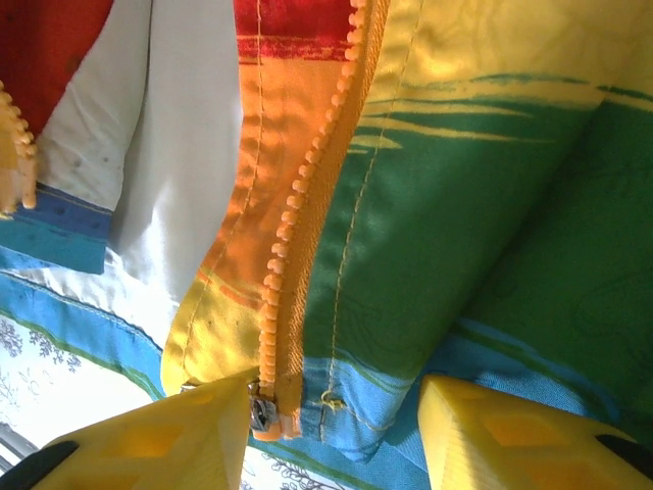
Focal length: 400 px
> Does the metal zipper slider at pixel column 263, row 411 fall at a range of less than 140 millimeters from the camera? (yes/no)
Yes.
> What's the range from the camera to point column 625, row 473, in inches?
2.2 inches.
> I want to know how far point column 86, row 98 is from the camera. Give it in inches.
4.4 inches.
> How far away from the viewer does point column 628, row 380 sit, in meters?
0.077 meters.
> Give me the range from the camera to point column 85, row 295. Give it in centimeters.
15.2 centimeters.
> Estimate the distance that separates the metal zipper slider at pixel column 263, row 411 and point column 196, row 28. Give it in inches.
4.1 inches.
